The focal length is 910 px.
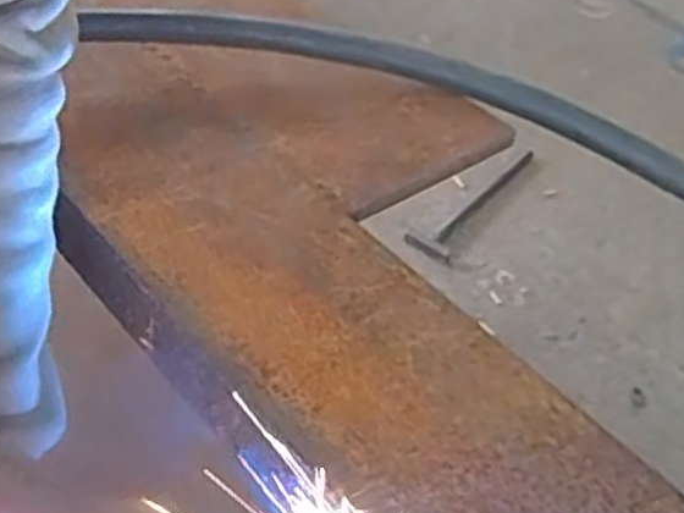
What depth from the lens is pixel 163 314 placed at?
36.2 cm

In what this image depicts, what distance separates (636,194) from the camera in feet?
6.357

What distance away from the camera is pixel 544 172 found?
1.870m

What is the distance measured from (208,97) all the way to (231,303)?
0.149 metres

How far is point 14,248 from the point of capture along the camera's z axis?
1.063ft

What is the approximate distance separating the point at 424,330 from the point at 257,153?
129mm

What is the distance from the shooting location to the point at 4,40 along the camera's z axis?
0.308 metres

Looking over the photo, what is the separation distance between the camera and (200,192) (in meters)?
0.410

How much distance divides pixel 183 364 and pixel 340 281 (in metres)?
0.073

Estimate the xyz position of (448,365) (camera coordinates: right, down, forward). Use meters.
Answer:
(0.038, 0.042, 0.354)

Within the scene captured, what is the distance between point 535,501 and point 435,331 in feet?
0.260

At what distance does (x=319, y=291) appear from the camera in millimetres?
373

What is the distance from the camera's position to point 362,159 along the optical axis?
0.444 meters

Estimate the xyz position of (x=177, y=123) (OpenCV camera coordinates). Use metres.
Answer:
(-0.083, -0.065, 0.448)

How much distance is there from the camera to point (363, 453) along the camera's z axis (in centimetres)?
31.7

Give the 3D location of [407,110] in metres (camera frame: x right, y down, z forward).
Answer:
(0.029, -0.072, 0.478)

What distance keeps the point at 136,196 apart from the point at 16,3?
0.109 metres

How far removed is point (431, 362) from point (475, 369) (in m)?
0.016
